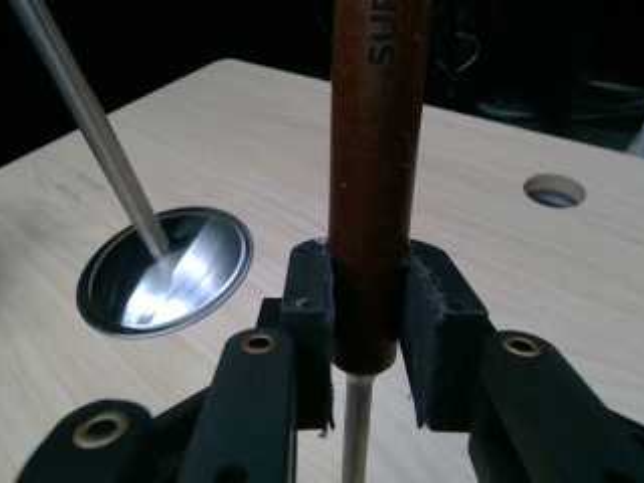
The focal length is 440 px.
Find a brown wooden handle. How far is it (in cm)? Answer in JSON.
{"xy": [379, 25], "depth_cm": 7.3}
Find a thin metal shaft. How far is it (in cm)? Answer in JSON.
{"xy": [131, 196], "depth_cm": 32.0}
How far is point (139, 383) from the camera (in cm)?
29.0
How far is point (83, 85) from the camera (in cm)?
26.2
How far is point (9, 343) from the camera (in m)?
0.33
